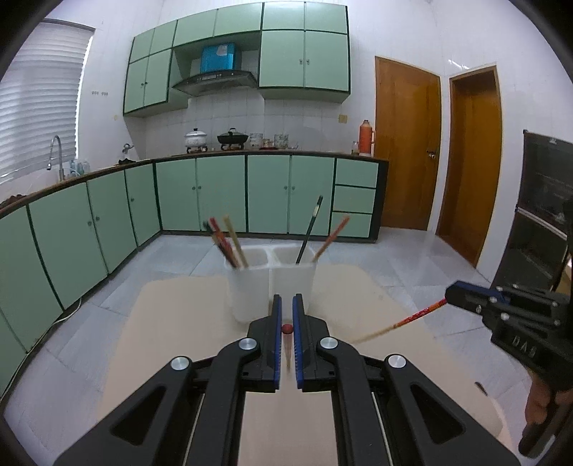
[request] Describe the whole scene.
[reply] The view looks over a pale tabletop into a kitchen with green cabinets, dark countertops and a grey tiled floor. A white holder with several sticks or handles poking out stands on the table, and black gripper parts reach in from the bottom and the right. Two brown wooden doors are on the right, and a window with blinds is on the left.
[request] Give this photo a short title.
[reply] Robot Gripper in a Green Kitchen
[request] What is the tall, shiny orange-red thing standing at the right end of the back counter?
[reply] It looks like a gas cylinder or a fire extinguisher.
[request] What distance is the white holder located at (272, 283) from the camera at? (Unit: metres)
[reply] 0.35 metres, roughly.
